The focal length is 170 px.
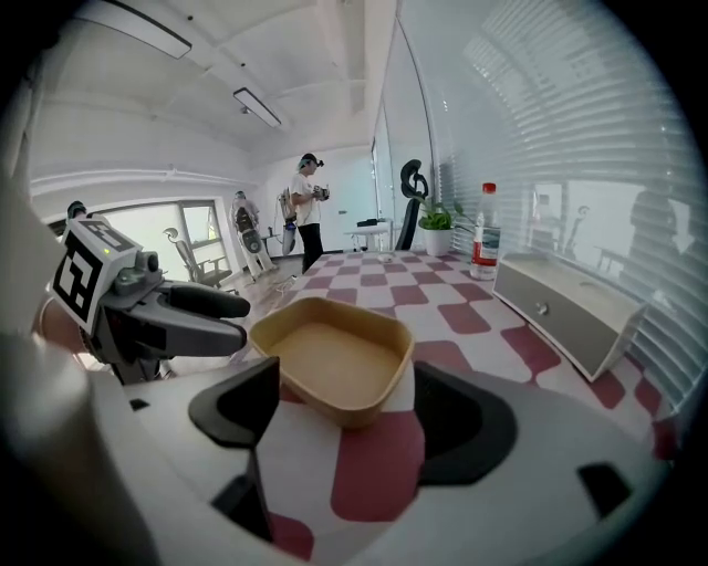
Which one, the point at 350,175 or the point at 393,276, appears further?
the point at 350,175

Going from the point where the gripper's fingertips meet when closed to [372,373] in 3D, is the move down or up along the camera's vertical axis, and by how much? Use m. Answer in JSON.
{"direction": "down", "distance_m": 0.040}

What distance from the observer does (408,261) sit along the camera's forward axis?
0.54m

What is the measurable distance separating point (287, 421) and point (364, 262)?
49.7 cm

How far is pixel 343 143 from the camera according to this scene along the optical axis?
10.140ft

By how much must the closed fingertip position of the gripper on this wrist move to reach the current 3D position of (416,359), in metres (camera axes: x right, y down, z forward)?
(0.085, 0.035, 0.063)

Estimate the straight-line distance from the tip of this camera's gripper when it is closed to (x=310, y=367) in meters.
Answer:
0.08

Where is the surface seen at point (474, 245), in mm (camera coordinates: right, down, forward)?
(314, -89, 349)

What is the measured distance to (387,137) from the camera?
1504 millimetres

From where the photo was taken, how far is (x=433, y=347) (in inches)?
7.14

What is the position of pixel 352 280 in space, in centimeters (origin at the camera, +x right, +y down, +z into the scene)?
(1.3, -0.4, 41.8)

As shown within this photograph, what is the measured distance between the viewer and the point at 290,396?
138mm

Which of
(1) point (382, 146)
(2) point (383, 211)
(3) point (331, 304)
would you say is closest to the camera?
(3) point (331, 304)

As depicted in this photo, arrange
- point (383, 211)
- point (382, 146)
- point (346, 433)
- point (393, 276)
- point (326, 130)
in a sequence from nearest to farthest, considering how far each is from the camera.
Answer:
point (346, 433), point (393, 276), point (382, 146), point (383, 211), point (326, 130)

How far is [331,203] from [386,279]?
372.5cm

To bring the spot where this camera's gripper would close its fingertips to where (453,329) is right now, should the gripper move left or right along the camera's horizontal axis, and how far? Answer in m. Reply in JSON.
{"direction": "right", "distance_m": 0.153}

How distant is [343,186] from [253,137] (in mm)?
2522

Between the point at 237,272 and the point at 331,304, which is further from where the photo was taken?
the point at 237,272

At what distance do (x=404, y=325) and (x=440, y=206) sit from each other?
59.6 centimetres

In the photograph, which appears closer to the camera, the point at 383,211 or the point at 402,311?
the point at 402,311

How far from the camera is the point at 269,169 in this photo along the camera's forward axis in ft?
11.16

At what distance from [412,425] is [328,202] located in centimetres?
405.9

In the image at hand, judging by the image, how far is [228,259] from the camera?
11.034ft

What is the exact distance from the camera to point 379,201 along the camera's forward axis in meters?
3.01

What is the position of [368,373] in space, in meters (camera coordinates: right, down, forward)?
(0.022, 0.093, 0.156)

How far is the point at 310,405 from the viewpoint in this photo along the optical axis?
0.408 feet

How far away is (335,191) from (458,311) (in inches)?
154.37
